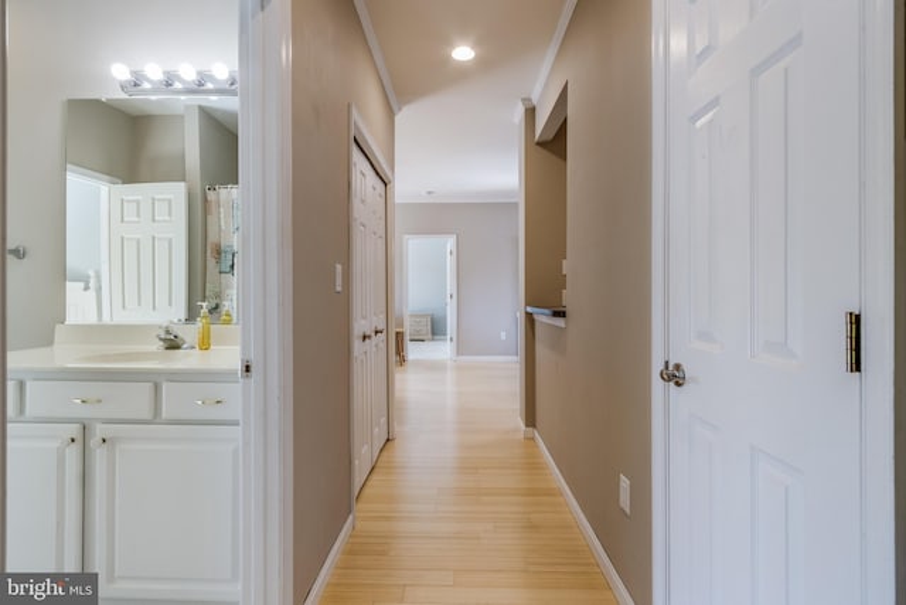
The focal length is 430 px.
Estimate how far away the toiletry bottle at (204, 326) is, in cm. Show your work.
Opposite edges: (203, 302), (203, 350)
Real size: about 22.1 cm
Apparent size = 350 - 302 = 48 px
Distance = focal length * real size / apparent size = 430 * 22.1 / 48 = 198.0 cm
